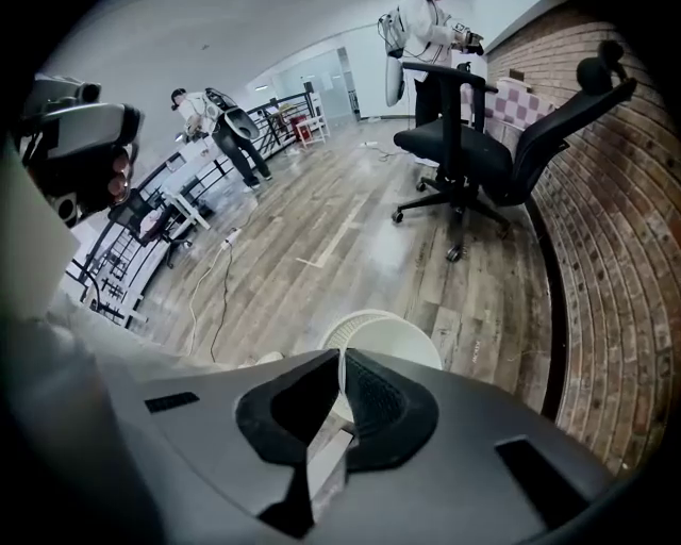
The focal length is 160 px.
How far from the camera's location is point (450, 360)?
48.0cm

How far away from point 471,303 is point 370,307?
0.438m

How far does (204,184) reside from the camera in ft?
6.470

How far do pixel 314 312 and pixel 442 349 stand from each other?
0.556 m

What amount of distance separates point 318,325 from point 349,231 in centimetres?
56.7

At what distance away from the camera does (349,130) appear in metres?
2.553

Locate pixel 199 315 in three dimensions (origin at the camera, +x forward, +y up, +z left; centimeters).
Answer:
(89.3, -32.4, 100.2)

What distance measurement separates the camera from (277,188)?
5.293 ft

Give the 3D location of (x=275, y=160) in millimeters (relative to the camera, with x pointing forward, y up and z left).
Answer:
(2441, 1971, 1196)

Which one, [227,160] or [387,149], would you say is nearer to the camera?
[387,149]

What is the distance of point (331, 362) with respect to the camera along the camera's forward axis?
93 millimetres

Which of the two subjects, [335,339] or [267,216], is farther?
[267,216]

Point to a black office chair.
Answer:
[478, 137]

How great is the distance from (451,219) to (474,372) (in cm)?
79.3

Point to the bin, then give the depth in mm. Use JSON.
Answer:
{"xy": [344, 328], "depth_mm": 426}

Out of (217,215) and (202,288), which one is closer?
(202,288)

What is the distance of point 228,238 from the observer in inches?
48.80

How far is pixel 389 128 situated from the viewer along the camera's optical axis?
7.216 feet

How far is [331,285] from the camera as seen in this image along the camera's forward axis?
780mm
